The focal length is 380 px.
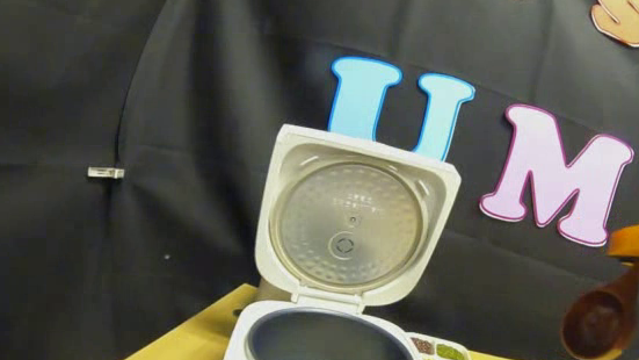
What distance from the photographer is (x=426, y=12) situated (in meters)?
0.801

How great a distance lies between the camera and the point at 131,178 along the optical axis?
2.875 feet

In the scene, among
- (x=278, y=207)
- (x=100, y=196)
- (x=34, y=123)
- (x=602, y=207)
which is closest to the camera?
(x=278, y=207)

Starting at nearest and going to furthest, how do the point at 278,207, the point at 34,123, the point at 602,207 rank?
the point at 278,207 → the point at 34,123 → the point at 602,207

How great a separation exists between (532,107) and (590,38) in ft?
1.003

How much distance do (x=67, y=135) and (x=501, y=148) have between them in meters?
0.989

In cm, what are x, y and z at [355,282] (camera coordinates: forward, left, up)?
(50.6, -5.1, -16.6)

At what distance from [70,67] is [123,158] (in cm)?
31.3

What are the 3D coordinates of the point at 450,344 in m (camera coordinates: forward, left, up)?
(0.698, -0.290, -0.401)

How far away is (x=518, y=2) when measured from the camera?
29.41 inches

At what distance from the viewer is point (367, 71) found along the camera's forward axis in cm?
82.7

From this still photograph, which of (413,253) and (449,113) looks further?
(449,113)

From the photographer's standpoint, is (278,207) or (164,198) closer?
(278,207)

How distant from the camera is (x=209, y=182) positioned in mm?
890

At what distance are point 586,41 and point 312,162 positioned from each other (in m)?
0.820

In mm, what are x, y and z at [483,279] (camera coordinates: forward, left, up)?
(763, -379, -250)

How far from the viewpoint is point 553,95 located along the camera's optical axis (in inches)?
28.97

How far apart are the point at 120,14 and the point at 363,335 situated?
950mm

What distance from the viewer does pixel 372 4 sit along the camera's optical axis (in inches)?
32.51

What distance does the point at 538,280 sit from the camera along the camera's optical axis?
0.740 metres

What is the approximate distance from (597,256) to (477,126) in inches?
19.05

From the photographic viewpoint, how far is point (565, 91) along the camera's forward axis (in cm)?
72.7

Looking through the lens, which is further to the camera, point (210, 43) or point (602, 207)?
point (210, 43)
